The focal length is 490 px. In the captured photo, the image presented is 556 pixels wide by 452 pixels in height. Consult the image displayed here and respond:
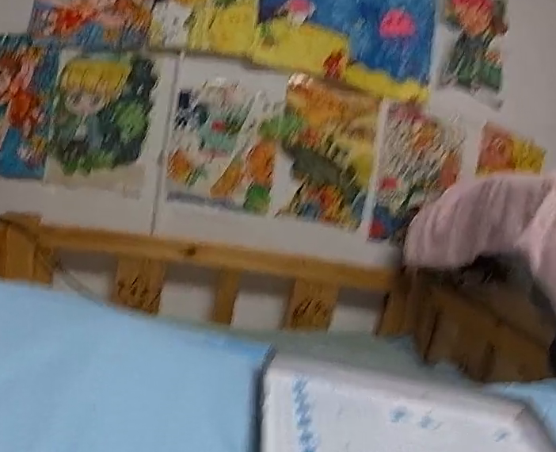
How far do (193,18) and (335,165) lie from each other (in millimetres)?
521

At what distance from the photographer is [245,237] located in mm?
1257

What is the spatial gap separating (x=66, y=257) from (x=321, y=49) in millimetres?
843

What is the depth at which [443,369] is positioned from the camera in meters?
1.084

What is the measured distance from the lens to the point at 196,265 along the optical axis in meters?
1.207

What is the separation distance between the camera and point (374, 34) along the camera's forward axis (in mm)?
1249

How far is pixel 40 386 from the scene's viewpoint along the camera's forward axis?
0.303 metres

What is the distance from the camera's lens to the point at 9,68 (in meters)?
1.073

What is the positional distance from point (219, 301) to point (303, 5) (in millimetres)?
812

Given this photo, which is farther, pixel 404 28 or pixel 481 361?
pixel 404 28

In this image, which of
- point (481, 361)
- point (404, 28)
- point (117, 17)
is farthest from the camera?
point (404, 28)

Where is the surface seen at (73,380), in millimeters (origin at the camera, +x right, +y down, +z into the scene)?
(-149, 110, 321)

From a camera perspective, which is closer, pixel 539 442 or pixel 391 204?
pixel 539 442

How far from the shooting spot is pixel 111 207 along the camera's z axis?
1177mm

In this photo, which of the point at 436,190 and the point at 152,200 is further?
the point at 436,190

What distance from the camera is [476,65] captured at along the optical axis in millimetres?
1319

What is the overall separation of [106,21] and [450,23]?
0.934 meters

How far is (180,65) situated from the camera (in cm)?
116.3

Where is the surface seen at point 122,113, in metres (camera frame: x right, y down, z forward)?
(-0.371, -0.290, 1.152)

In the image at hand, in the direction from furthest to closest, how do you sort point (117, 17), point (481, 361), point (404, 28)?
point (404, 28) > point (117, 17) > point (481, 361)

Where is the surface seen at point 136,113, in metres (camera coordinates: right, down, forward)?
(-0.337, -0.288, 1.158)

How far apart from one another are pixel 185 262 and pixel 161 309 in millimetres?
151

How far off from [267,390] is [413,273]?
3.086 ft
